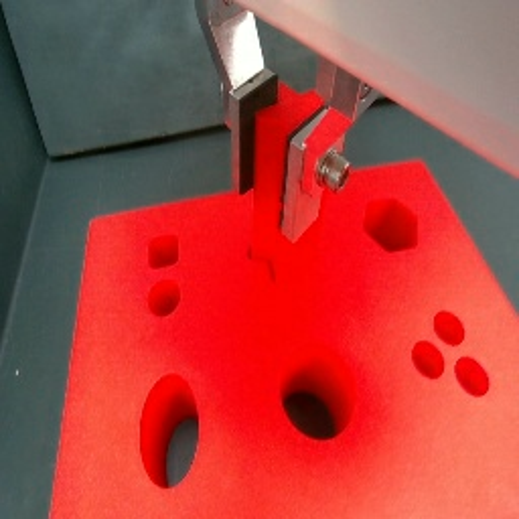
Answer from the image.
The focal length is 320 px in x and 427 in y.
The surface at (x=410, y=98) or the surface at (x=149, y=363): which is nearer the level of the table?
the surface at (x=149, y=363)
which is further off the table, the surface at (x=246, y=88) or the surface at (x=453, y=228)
the surface at (x=246, y=88)
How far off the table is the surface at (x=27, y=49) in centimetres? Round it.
6 cm
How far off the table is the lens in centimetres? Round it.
19 cm
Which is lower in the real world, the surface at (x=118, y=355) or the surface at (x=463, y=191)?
the surface at (x=463, y=191)
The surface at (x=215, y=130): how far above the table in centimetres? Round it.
0 cm
